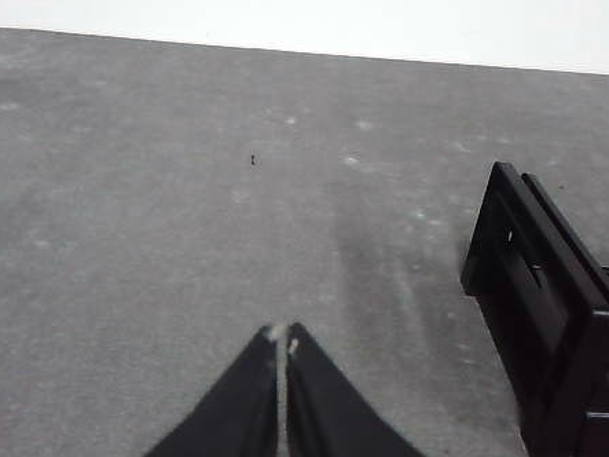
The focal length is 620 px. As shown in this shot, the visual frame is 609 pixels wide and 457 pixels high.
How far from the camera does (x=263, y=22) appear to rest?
2.308 ft

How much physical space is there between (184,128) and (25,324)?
0.25m

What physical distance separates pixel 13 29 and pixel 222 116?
0.33 meters

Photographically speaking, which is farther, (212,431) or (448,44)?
(448,44)

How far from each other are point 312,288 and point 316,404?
26.3 cm

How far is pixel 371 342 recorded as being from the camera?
322 mm

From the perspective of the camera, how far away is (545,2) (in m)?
0.69

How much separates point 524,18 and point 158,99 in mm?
423

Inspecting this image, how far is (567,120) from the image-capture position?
60.9 centimetres

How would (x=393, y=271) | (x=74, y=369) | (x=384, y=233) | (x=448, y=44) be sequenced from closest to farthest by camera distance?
(x=74, y=369) → (x=393, y=271) → (x=384, y=233) → (x=448, y=44)

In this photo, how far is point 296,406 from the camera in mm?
101

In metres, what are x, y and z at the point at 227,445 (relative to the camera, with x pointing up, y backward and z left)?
(-0.028, -0.082, 0.010)

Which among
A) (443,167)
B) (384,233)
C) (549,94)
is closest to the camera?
(384,233)

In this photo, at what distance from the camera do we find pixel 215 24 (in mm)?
704

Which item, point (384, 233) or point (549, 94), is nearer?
point (384, 233)

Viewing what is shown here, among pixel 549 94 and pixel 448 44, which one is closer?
pixel 549 94

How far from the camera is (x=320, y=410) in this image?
9.0 centimetres

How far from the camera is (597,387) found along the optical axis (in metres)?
0.25

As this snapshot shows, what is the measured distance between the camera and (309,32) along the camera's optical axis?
27.95 inches

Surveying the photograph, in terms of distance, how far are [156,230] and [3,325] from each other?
0.11 metres

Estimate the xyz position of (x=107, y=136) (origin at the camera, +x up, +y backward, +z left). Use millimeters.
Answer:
(73, -493, 158)

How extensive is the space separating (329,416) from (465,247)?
33.3 cm

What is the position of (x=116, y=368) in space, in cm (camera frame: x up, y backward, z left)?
(-6.4, -29.0, 8.7)
